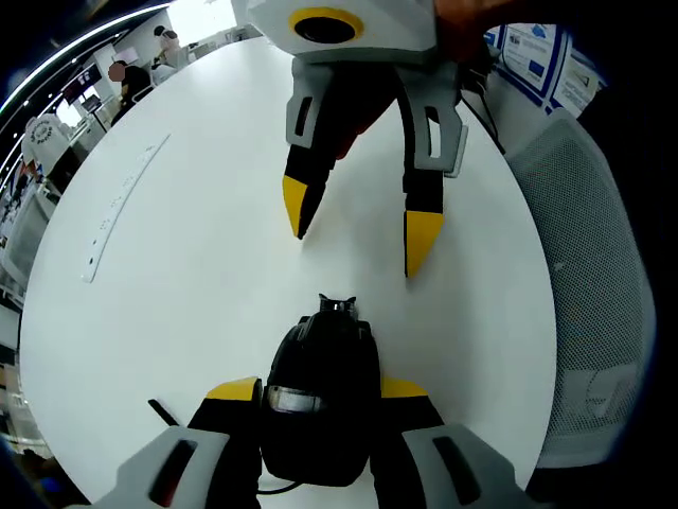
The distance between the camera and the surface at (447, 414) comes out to 12.5 cm.
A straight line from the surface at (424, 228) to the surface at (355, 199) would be 9.3 cm long.
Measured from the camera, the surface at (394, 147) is 22.7 cm away.
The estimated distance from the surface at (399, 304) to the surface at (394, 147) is 18.4 cm.
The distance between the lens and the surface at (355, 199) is 19.9 cm.
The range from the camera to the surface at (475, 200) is 19.4 cm.
